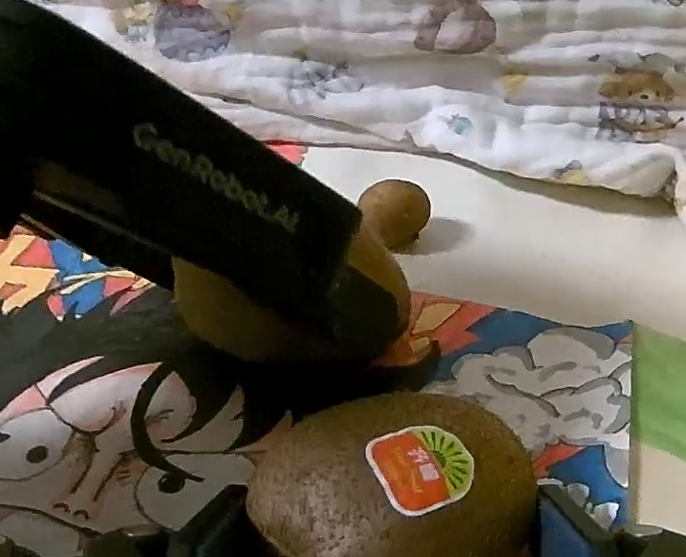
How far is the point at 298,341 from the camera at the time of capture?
19.6 centimetres

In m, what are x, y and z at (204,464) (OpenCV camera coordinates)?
(-0.039, 0.051, 0.189)

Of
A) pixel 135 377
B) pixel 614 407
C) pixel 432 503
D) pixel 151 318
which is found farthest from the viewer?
pixel 151 318

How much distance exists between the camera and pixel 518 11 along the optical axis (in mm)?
285

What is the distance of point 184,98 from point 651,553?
0.096 metres

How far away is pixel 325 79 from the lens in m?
0.330

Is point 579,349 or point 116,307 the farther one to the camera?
point 116,307

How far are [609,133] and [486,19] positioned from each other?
2.97 inches

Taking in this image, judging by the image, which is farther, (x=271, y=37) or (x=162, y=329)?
(x=271, y=37)

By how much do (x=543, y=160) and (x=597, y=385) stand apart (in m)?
0.128

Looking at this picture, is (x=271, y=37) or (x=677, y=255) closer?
(x=677, y=255)

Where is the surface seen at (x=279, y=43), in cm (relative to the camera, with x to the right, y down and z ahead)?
(-3.1, -11.2, 32.5)

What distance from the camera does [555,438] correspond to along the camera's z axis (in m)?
0.192

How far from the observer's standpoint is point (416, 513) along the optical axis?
113 mm

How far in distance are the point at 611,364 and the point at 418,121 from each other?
0.530ft

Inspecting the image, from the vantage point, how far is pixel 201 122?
110 mm

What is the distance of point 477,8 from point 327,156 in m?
0.101

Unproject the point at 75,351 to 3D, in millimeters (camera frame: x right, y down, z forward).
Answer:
(-92, 24, 229)

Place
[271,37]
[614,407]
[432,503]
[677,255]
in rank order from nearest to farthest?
[432,503] → [614,407] → [677,255] → [271,37]

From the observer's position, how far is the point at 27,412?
0.205 meters

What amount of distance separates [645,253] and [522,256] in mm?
54

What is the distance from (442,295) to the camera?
25.2 cm

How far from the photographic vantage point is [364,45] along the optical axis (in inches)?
12.40
